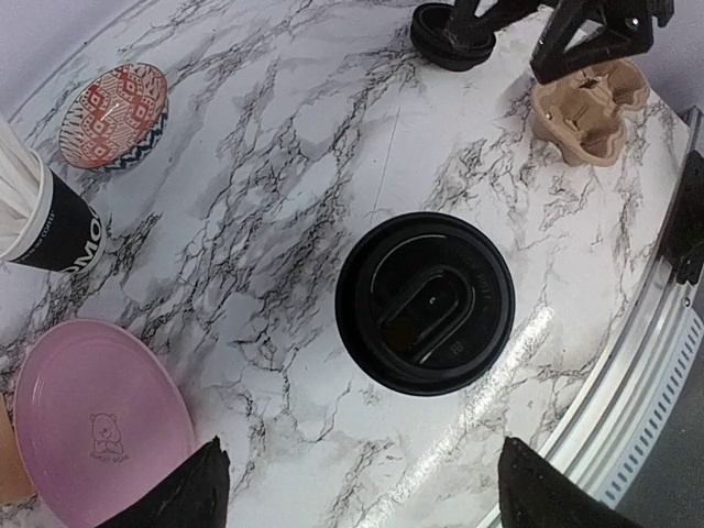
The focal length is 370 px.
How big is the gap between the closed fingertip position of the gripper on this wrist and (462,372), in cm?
7.9

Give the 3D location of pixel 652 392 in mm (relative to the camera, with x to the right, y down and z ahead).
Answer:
(295, 121, 279)

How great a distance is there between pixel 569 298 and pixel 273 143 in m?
0.299

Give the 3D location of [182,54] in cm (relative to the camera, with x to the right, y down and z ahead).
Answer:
(-20.1, -24.6, 34.0)

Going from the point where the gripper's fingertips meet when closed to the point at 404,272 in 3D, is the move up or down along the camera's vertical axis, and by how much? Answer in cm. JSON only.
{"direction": "up", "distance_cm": 5.3}

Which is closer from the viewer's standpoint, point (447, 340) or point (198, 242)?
point (447, 340)

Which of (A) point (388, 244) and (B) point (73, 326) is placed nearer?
(A) point (388, 244)

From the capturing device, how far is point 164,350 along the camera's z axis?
0.888 ft

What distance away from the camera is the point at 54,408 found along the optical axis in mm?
243

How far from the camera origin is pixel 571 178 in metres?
0.321

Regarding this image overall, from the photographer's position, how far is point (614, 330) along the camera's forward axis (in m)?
0.289

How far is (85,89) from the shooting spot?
26.4 centimetres

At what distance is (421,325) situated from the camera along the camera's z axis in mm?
160

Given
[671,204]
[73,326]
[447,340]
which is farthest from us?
[671,204]

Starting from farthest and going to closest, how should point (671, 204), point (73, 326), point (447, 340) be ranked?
point (671, 204) → point (73, 326) → point (447, 340)

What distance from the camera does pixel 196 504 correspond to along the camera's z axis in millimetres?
73

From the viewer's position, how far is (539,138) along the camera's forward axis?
1.074ft

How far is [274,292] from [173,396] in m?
0.116

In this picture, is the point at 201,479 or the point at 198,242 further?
the point at 198,242

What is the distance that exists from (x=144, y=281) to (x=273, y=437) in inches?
6.65

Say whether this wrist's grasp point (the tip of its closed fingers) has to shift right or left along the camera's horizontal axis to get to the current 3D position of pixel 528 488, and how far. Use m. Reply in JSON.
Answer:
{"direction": "right", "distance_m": 0.039}

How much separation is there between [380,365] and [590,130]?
1.144 feet

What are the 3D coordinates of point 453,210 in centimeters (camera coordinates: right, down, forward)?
(8.0, -5.2, 30.7)

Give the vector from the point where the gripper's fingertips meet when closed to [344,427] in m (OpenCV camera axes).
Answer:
(-0.012, 0.065, 0.172)

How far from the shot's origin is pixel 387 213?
30.4cm

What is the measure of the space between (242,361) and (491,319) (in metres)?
0.193

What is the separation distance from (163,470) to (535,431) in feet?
1.012
